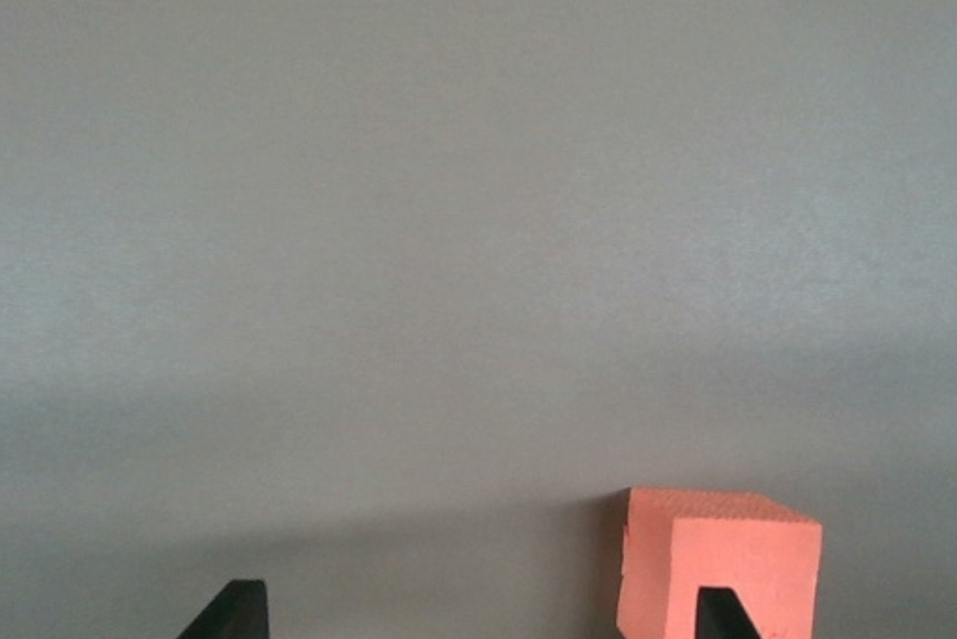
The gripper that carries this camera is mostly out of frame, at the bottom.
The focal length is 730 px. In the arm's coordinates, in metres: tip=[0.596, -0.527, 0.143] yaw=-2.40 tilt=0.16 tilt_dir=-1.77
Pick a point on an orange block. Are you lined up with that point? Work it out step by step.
Orange block: pixel (691, 540)
Going straight down, the gripper lands at: (461, 501)
Offset right in the picture ~ 0.081 m
Offset up in the picture ~ -0.006 m
Picture right, in the arm's axes = (cos(yaw), sin(yaw)) = (cos(-2.40), sin(-2.40)) = (-0.737, -0.675)
Picture up, in the arm's axes = (-sin(yaw), cos(yaw)) = (0.675, -0.737)
Move = offset right * picture right + offset up * picture up = 0.081 * (-0.737, -0.675) + (-0.006) * (0.675, -0.737) = (-0.064, -0.050) m
New position = tip + move = (0.596, -0.527) + (-0.064, -0.050) = (0.532, -0.577) m
Distance to move = sqrt((-0.064)**2 + (-0.050)**2) = 0.081 m
Lined up (within 0.02 m)? 0.081 >= 0.02, so no
